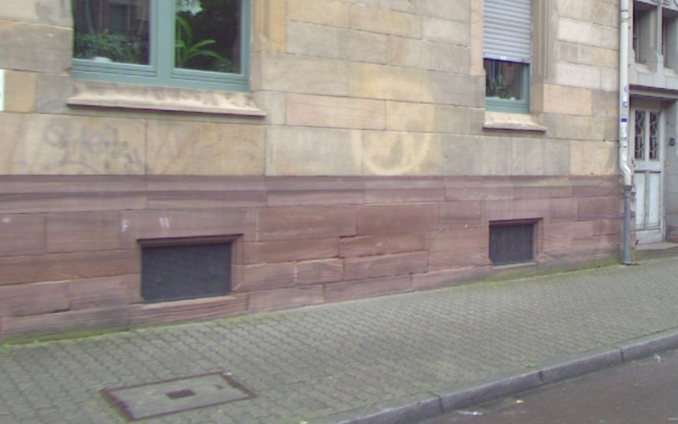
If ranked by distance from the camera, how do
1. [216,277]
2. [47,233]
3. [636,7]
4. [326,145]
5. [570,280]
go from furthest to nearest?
[636,7] > [570,280] > [326,145] > [216,277] > [47,233]

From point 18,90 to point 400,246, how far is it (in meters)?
3.78

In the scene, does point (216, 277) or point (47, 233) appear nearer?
point (47, 233)

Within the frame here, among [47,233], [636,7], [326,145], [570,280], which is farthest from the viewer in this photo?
[636,7]

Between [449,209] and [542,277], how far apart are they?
5.12 feet

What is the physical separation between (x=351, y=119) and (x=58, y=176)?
8.98 ft

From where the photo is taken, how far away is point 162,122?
6.49 m

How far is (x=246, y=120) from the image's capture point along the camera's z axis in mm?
6886

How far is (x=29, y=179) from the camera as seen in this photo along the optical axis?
598 cm

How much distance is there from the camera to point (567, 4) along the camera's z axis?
363 inches

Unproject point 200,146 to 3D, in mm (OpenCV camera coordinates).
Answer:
(-1165, -549, 6678)

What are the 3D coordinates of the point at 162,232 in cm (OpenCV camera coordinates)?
(-143, 15, 650)

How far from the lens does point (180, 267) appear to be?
6.91 meters

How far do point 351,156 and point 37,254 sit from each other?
2.95 meters

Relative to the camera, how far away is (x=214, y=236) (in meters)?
6.77

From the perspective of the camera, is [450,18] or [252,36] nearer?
[252,36]

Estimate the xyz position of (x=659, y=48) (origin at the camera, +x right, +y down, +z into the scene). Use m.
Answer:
(4.63, -2.26, 10.45)

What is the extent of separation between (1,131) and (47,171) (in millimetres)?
414

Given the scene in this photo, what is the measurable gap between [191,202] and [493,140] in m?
3.68

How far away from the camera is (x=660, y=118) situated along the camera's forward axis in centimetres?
1110

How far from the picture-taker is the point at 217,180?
22.3ft

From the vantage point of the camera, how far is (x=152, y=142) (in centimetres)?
647

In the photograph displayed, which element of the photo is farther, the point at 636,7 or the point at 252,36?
the point at 636,7
